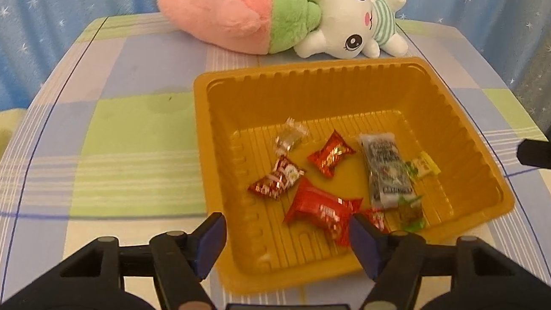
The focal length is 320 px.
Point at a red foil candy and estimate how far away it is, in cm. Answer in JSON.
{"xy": [335, 150], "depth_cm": 32.2}
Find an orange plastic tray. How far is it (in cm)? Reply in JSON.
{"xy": [243, 107], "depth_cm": 33.2}
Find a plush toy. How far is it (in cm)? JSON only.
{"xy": [262, 10], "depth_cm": 37.6}
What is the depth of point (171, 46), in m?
0.466
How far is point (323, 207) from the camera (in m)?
0.267
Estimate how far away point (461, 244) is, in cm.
8.5
